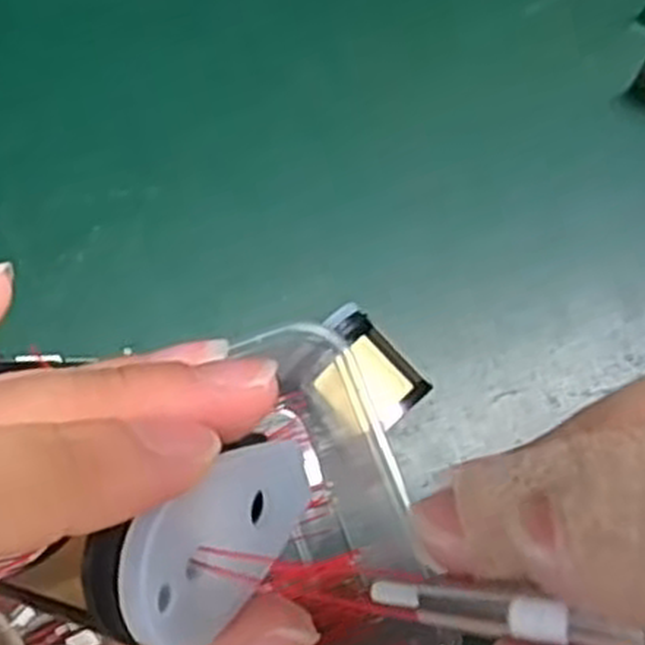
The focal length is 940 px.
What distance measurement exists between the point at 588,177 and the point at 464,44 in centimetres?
6.8

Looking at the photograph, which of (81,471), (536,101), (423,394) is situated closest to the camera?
(81,471)

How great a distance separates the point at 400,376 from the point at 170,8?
0.163 meters

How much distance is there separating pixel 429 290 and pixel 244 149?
0.279 ft

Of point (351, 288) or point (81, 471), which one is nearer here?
point (81, 471)

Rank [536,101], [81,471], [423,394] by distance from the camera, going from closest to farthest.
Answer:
[81,471] → [423,394] → [536,101]

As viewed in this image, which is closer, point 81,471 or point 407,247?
point 81,471

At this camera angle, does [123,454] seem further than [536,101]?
No

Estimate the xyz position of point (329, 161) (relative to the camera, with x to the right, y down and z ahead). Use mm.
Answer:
(2, -59, 350)

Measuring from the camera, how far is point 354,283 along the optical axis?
0.342 meters

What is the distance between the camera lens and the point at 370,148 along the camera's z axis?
352 millimetres

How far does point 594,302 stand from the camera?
1.135 ft

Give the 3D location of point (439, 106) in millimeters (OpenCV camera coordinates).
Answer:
(43, -80, 357)

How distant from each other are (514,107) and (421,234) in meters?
0.060

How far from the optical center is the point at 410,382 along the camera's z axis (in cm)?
32.8

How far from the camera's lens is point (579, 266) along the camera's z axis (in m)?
0.348

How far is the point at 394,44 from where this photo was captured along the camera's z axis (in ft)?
1.184

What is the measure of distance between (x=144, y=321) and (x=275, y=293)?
0.048 m

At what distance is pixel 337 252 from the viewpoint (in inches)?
13.54

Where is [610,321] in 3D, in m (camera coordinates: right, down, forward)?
(0.102, 0.000, 0.345)

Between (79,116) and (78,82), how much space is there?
0.043 ft

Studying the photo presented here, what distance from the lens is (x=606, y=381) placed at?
1.108 feet

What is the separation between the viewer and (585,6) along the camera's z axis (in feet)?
1.218
